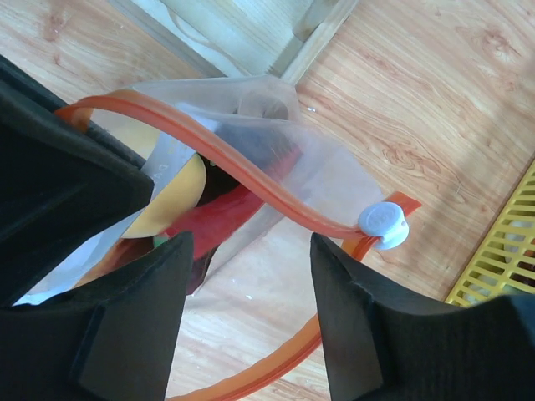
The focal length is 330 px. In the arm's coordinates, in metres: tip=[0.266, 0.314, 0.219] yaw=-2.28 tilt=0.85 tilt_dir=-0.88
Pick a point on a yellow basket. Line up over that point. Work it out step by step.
Yellow basket: pixel (500, 267)
Spot straight below the gripper: (222, 210)
Offset right in the image ≈ 0.314 m
Offset up in the image ≈ -0.065 m
Image right, in the arm's axes = (cos(yaw), sin(yaw)) = (cos(-2.28), sin(-2.28)) = (-0.651, -0.759)
Image up, in the arm's axes = (-sin(yaw), cos(yaw)) = (0.759, -0.651)
Move = offset right · image right + offset up · image up = 0.314 · (-0.651, -0.759) + (-0.065) · (0.759, -0.651) = (-0.254, -0.196) m
Target = tip + move = (0.266, 0.314) + (-0.254, -0.196) = (0.012, 0.118) m
Length of the move = √((-0.254)² + (-0.196)²) = 0.321 m
Lined up already (within 0.02 m)? 0.321 ≥ 0.02, so no
